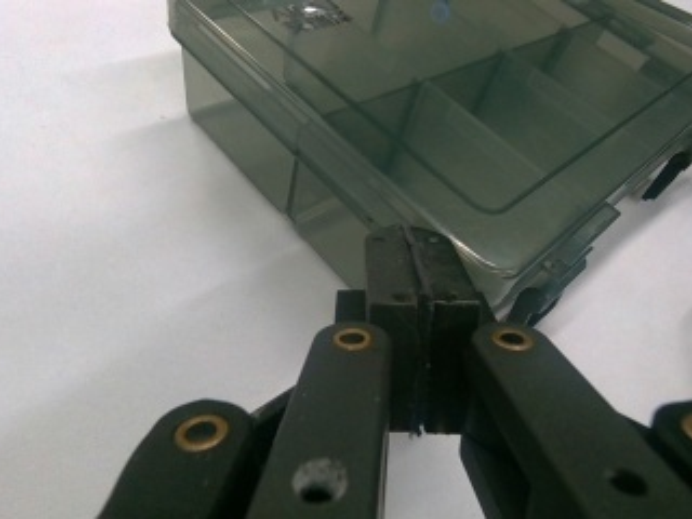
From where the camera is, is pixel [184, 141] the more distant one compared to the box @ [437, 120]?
Yep.

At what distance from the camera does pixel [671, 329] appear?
16.0 centimeters.

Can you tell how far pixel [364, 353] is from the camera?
6.8 centimeters.

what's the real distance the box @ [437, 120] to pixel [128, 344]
10.3 centimeters.

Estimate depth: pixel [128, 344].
11.9 centimeters.

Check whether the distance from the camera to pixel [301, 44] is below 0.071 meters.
Nope.

